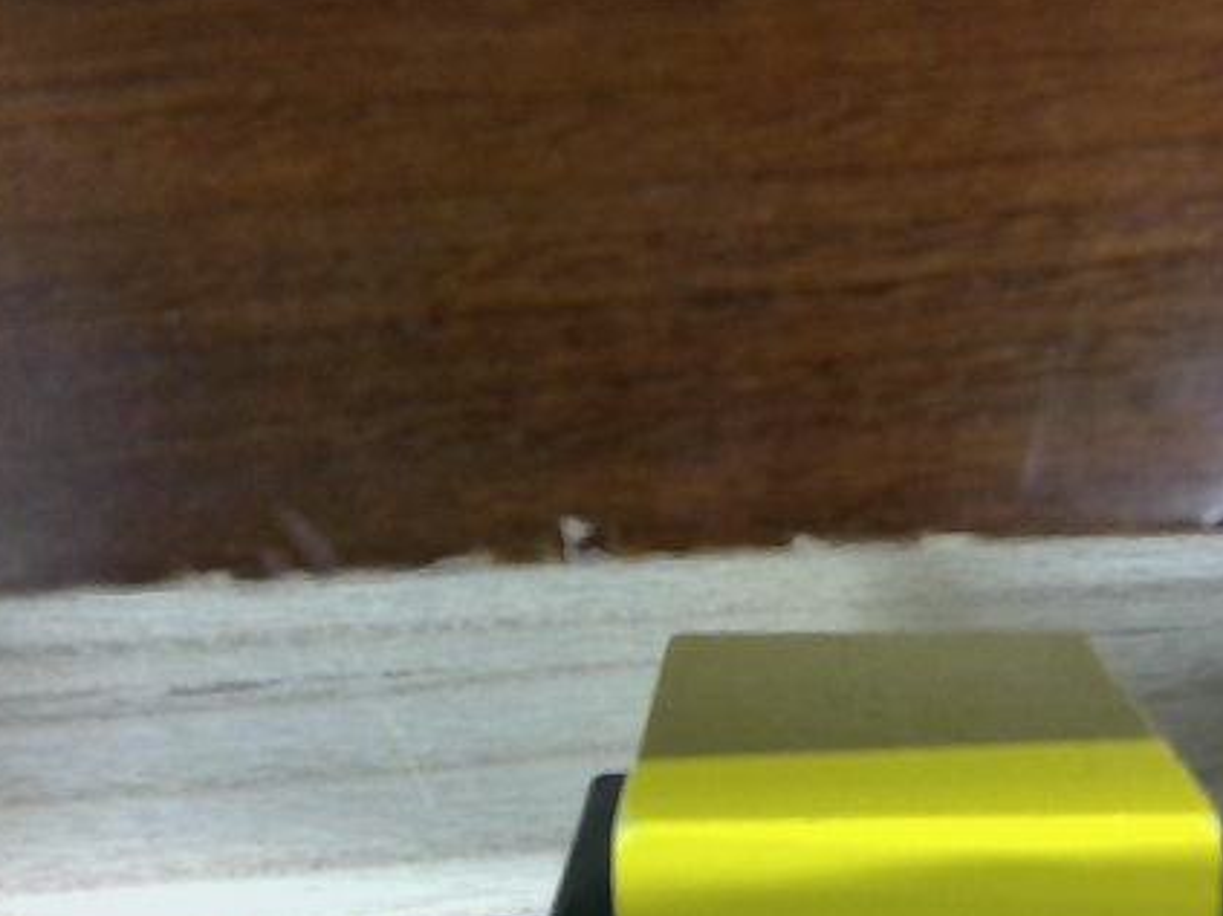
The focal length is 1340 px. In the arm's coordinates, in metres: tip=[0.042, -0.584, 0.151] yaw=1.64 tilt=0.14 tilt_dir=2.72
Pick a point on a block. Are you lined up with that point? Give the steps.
Block: at (909, 856)
Spot straight below the gripper: (878, 838)
Offset right in the picture ≈ -0.005 m (as if seen from straight overhead; perspective puts the point's pixel right of the landing spot)
Offset up in the picture ≈ 0.016 m
Picture right, in the arm's axes = (cos(yaw), sin(yaw)) = (cos(1.64), sin(1.64)) = (-0.069, 0.998)
Picture up, in the arm's axes = (-sin(yaw), cos(yaw)) = (-0.998, -0.069)
Move = offset right × picture right + offset up × picture up = -0.005 × (-0.069, 0.998) + 0.016 × (-0.998, -0.069) = (-0.016, -0.006) m
New position = tip + move = (0.042, -0.584) + (-0.016, -0.006) = (0.026, -0.590) m
Distance to move = √((-0.016)² + (-0.006)²) = 0.017 m
Lined up (within 0.02 m)? 0.017 < 0.02, so yes
